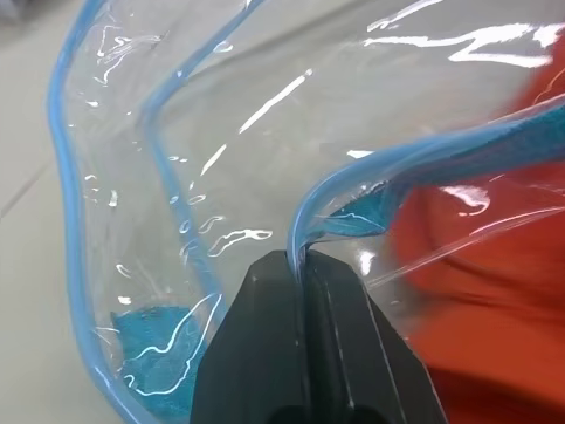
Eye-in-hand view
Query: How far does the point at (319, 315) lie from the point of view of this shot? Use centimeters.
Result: Estimated at 7.1 centimeters.
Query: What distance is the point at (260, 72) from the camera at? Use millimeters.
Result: Looks like 205 millimeters.
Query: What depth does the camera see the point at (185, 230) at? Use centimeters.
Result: 15.9 centimeters.
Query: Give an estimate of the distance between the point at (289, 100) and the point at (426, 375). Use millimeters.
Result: About 147 millimeters.
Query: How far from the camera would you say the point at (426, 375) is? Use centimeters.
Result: 6.4 centimeters.
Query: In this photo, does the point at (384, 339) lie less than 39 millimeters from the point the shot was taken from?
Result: no
